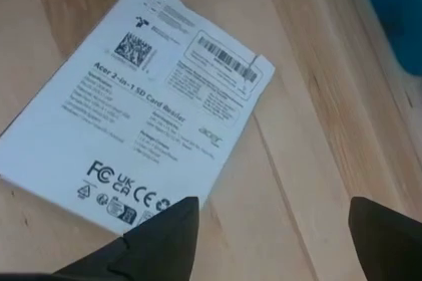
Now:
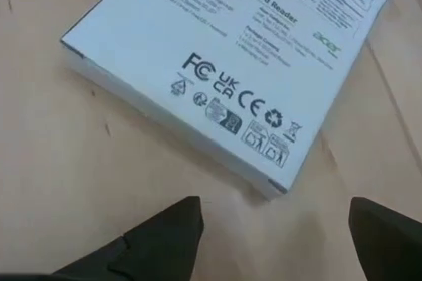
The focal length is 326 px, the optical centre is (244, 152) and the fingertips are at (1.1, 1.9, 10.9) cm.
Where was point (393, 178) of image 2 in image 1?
[267, 232]
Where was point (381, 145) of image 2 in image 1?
[259, 208]
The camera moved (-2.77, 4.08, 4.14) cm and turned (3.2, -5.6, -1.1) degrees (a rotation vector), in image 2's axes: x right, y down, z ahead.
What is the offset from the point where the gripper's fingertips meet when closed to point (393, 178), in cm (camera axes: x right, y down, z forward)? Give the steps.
In image 1: (267, 232)
Lens distortion: small
Without the rotation = (267, 232) rotated by (-3.2, 5.6, 1.1) degrees = (298, 253)
Shift in x = 298 - 393 = -95 px
Pixels from centre = 298 - 244 = 54 px
Depth = (focal length * move right - pixels from centre * move ahead) / shift = (326 * (-2.77) - 54 * 4.14) / (-95) = (-903.02 - 223.56) / (-95) = -1126.58 / (-95) = 11.9 cm
Right of the camera = (x - centre x) * depth / focal length = (393 - 244) * 11.9 / 326 = 5.4 cm
Down from the camera = (y - centre y) * depth / focal length = (178 - 152) * 11.9 / 326 = 0.9 cm
Offset = (right, down, depth) - fingertips = (5.4, 0.9, 11.9) - (1.1, 1.9, 10.9) = (4.3, -1.0, 1.0) cm
Between the fingers? maybe
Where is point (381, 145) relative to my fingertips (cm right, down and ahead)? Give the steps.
In image 1: (259, 208)
Lens distortion: small
Without the rotation = (259, 208) rotated by (-3.2, 5.6, 1.1) degrees = (290, 228)
Shift in x = 290 - 381 = -91 px
Pixels from centre = 290 - 244 = 46 px
Depth = (focal length * move right - pixels from centre * move ahead) / shift = (326 * (-2.77) - 46 * 4.14) / (-91) = (-903.02 - 190.44) / (-91) = -1093.46 / (-91) = 12.0 cm
Right of the camera = (x - centre x) * depth / focal length = (381 - 244) * 12.0 / 326 = 5.0 cm
Down from the camera = (y - centre y) * depth / focal length = (145 - 152) * 12.0 / 326 = -0.3 cm
Offset = (right, down, depth) - fingertips = (5.0, -0.3, 12.0) - (1.1, 1.9, 10.9) = (3.9, -2.2, 1.1) cm
Between the fingers? no
